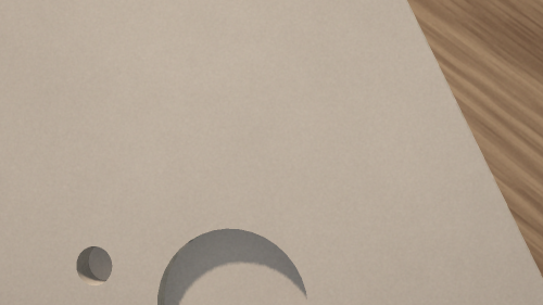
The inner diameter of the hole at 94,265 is 10 mm.
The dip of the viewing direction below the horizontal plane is 80 degrees.
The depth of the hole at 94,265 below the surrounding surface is 6 mm.
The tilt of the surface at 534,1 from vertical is 90 degrees.
